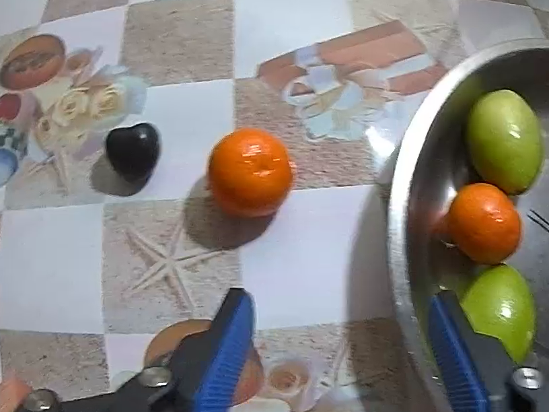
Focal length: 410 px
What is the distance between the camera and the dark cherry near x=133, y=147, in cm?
~17 cm.
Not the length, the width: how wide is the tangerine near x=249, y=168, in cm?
~4 cm.
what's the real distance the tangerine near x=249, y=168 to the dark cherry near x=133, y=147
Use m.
~0.06 m.
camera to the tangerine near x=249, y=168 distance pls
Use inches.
~6 in.
